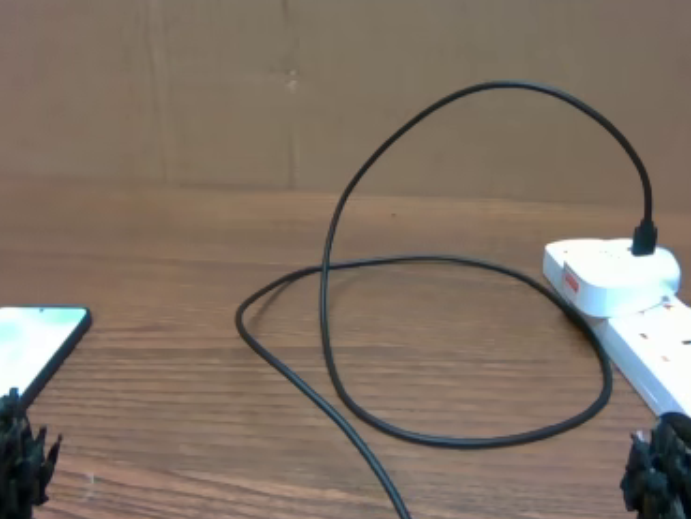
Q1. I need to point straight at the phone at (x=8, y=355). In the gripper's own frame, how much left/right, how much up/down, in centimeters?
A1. You'd move 22.7 cm left and 17.3 cm down.

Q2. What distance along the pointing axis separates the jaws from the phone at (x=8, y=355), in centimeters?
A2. 24.8 cm forward.

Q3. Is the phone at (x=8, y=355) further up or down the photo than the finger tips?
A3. In the photo, the phone at (x=8, y=355) appears further up.

